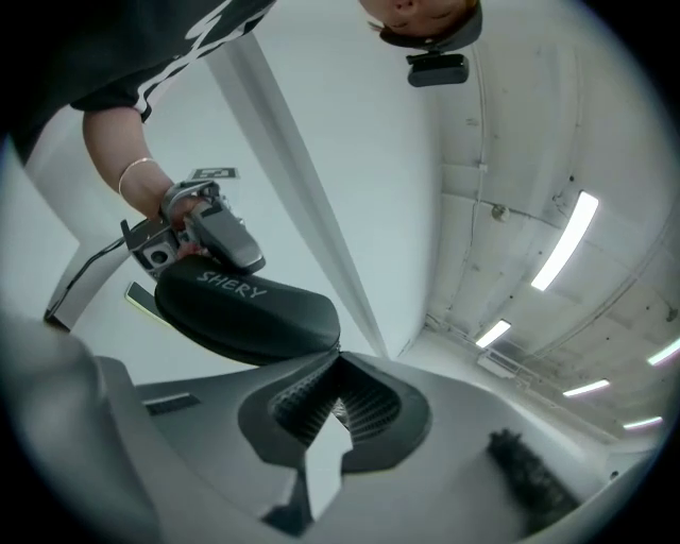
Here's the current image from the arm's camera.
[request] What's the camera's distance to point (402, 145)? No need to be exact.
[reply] It's roughly 3 ft from the lens.
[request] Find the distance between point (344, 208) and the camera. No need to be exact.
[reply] I'd estimate 3 ft.
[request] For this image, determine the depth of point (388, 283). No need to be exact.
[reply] Its depth is about 5 ft.
